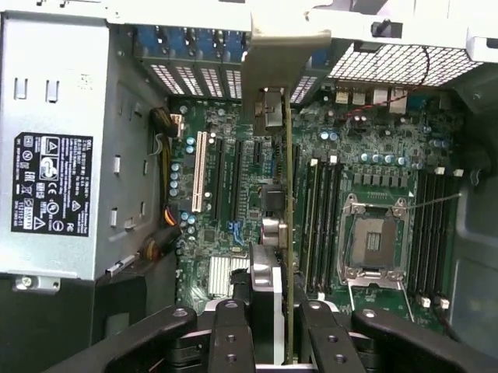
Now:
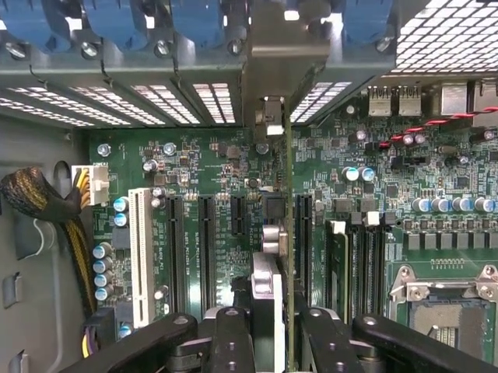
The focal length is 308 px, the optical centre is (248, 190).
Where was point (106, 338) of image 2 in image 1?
[174, 217]
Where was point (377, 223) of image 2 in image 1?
[335, 162]
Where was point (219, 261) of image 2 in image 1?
[243, 180]
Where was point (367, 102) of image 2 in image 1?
[335, 95]
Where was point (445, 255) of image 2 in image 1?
[376, 190]
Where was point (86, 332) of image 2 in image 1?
[166, 208]
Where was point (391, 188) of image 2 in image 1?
[347, 147]
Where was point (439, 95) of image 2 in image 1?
[373, 94]
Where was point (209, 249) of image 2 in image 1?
[239, 171]
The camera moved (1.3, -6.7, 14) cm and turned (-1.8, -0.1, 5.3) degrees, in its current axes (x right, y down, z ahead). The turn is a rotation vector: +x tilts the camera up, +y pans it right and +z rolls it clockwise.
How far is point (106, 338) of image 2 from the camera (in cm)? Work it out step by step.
In image 1: (174, 217)
Lens distortion: small
Corrected for the turn = (174, 217) rotated by (1.8, 0.1, -5.3) degrees = (177, 214)
Disparity in y = 214 - 338 = -124 px
Pixels from centre = 214 - 190 = 24 px
Depth = (focal length * move down - pixels from centre * move ahead) / disparity = (308 * (-6.7) - 24 * 14) / (-124) = (-2063.6 - 336) / (-124) = -2399.6 / (-124) = 19.4 cm
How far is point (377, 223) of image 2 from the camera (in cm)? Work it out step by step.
In image 1: (335, 162)
Lens distortion: small
Corrected for the turn = (335, 162) rotated by (1.8, 0.1, -5.3) degrees = (332, 144)
Disparity in y = 144 - 223 = -79 px
Pixels from centre = 144 - 190 = -46 px
Depth = (focal length * move down - pixels from centre * move ahead) / disparity = (308 * (-6.7) - (-46) * 14) / (-79) = (-2063.6 - (-644)) / (-79) = -1419.6 / (-79) = 18.0 cm
